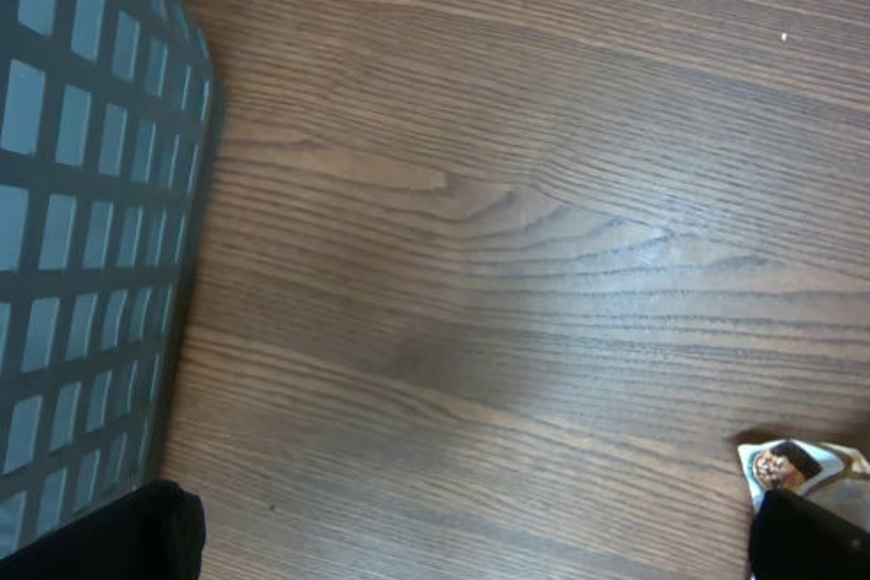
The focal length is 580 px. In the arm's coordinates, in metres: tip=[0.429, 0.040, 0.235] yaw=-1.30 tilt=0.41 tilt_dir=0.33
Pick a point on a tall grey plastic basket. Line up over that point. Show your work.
Tall grey plastic basket: pixel (64, 110)
Going straight down, the gripper lands at: (479, 350)
Gap right in the picture ≈ -0.139 m
Gap up in the picture ≈ 0.096 m
Picture right, in the arm's axes = (cos(yaw), sin(yaw)) = (cos(-1.30), sin(-1.30)) = (0.267, -0.964)
Picture up, in the arm's axes = (-sin(yaw), cos(yaw)) = (0.964, 0.267)
Move = gap right * picture right + gap up * picture up = -0.139 * (0.267, -0.964) + 0.096 * (0.964, 0.267) = (0.055, 0.160) m
Goal = tip + move = (0.429, 0.040) + (0.055, 0.160) = (0.484, 0.200) m
Length of the move = sqrt(0.055^2 + 0.160^2) = 0.169 m
Lined up to begin with (within 0.02 m)? 0.169 >= 0.02, so no
